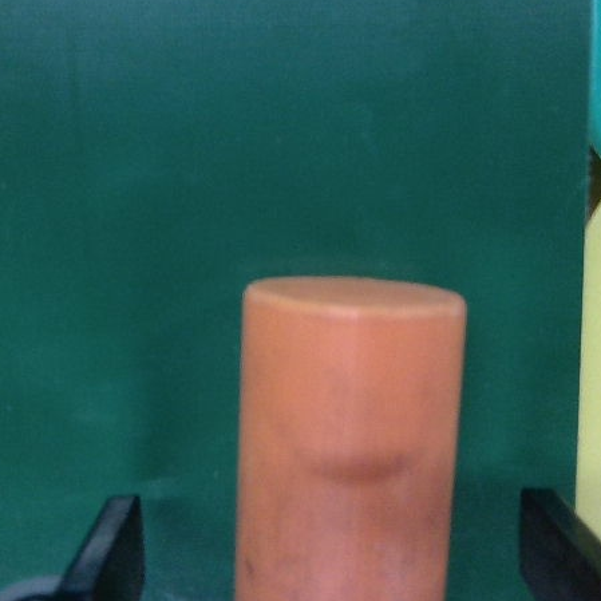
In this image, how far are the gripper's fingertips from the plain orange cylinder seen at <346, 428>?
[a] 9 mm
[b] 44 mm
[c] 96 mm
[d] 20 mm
[b] 44 mm
